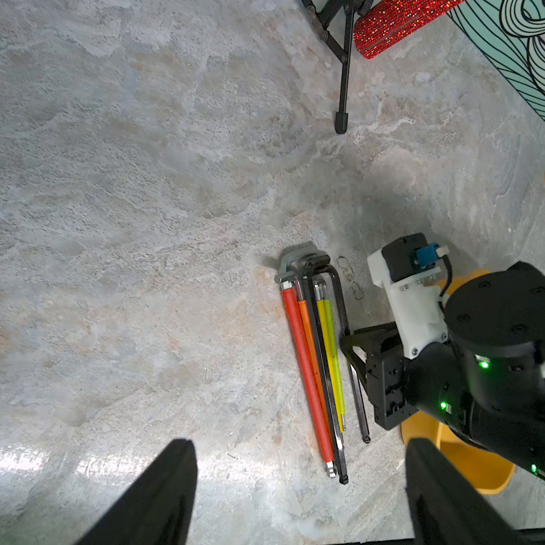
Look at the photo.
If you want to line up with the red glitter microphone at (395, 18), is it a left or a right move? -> right
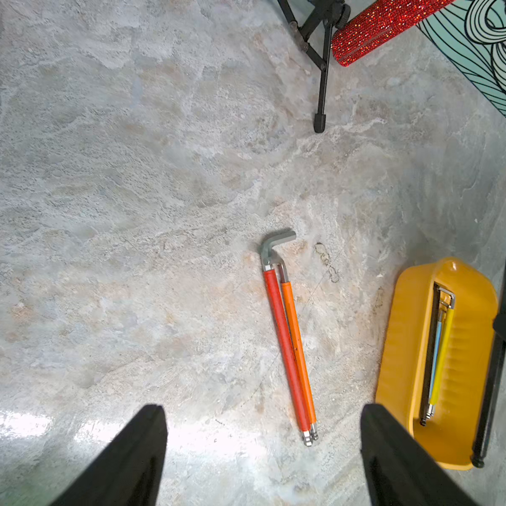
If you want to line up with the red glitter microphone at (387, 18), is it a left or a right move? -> right
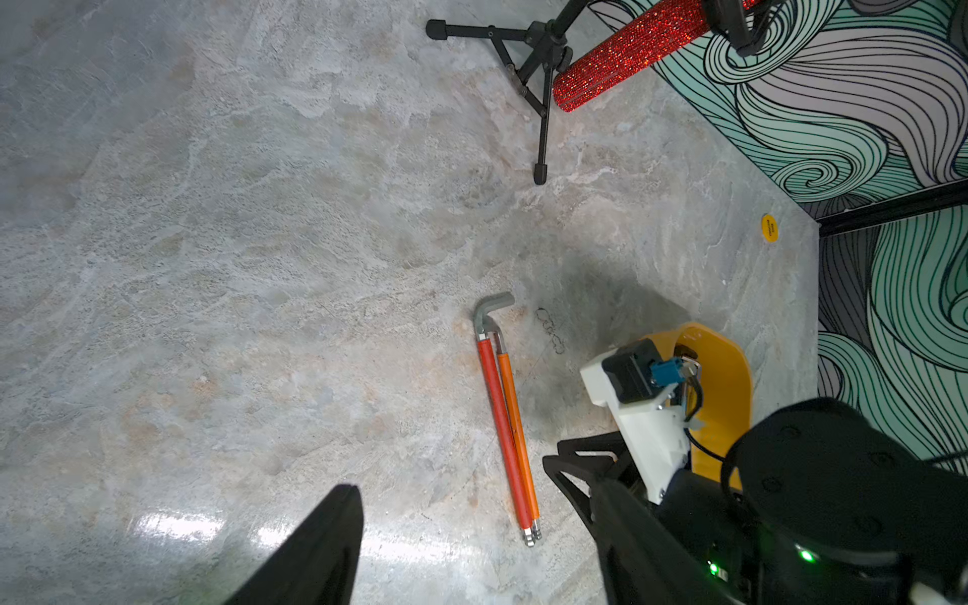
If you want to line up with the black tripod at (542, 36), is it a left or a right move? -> right
